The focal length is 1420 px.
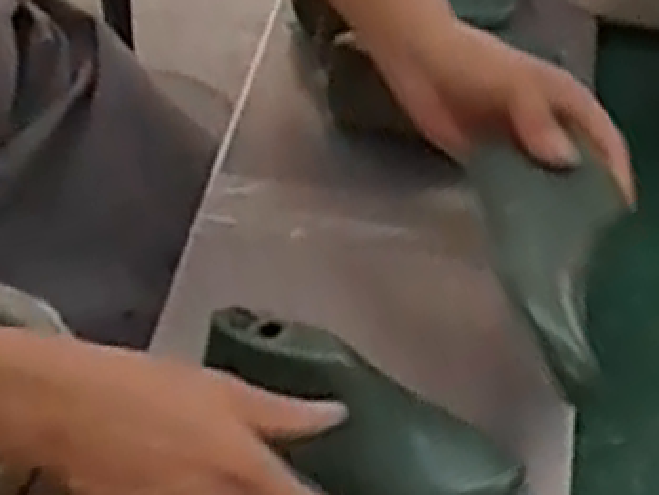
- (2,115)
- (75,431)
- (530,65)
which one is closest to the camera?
(75,431)

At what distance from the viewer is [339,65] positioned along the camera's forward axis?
0.954 metres

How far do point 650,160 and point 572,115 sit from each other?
7.23 inches

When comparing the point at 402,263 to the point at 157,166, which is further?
the point at 157,166

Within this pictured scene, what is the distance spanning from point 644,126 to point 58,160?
0.407 m

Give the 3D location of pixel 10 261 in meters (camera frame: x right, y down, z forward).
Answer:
(-0.219, 0.009, 1.004)

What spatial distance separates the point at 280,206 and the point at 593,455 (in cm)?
25.5

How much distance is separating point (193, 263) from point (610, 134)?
0.282 m

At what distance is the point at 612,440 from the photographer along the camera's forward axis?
80.6 centimetres

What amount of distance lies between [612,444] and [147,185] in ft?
1.322

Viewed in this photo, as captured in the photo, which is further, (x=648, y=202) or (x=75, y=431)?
(x=648, y=202)

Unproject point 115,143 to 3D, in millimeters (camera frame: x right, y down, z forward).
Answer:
(-153, -75, 1033)

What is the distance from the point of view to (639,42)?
1.026 meters

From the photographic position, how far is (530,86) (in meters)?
0.765

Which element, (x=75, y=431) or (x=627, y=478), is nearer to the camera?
(x=75, y=431)

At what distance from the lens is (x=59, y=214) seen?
1.010 m

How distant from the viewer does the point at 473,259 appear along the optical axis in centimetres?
86.5

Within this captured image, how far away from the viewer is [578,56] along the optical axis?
1033 mm

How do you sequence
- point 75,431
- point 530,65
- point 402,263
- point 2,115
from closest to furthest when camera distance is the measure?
1. point 75,431
2. point 530,65
3. point 402,263
4. point 2,115

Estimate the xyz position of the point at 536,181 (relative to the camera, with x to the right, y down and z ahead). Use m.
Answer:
(0.114, -0.036, 0.777)

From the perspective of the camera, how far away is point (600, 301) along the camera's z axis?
859mm

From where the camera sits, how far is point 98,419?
0.655 metres

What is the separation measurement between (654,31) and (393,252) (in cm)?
29.3
